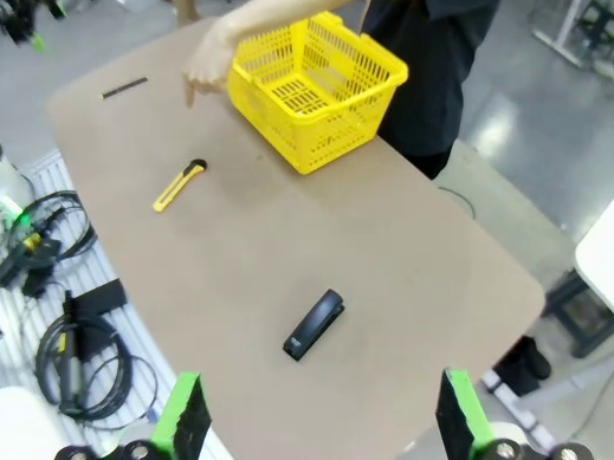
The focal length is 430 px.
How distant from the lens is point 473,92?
2431 millimetres

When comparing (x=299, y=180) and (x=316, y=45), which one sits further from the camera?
(x=316, y=45)

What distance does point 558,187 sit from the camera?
205.7 cm

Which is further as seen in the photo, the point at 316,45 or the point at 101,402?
the point at 316,45

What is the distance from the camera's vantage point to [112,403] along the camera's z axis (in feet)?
2.359

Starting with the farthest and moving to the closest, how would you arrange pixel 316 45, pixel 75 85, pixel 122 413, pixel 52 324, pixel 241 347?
pixel 75 85, pixel 316 45, pixel 52 324, pixel 122 413, pixel 241 347

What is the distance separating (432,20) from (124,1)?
3151 mm

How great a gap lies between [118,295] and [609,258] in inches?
41.42

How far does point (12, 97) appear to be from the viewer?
7.945 feet

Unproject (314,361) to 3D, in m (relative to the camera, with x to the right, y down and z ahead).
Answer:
(0.010, 0.202, 0.643)

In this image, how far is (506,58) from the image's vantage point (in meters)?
2.684

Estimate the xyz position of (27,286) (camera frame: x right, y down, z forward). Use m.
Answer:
(-0.645, 0.123, 0.840)

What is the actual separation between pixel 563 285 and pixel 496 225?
47.9cm

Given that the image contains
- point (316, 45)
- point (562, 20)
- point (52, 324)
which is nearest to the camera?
point (52, 324)

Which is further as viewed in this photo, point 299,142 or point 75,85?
point 75,85

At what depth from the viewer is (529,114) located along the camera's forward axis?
2362mm

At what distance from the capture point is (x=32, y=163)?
106.2 centimetres

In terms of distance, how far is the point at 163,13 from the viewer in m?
2.883

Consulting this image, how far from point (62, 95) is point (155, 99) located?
30.9cm

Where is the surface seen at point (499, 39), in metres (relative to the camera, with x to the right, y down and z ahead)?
(1.448, -1.464, 2.819)

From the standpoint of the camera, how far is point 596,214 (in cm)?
197.6

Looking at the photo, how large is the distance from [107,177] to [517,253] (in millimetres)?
1729

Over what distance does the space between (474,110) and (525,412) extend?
5.600 ft
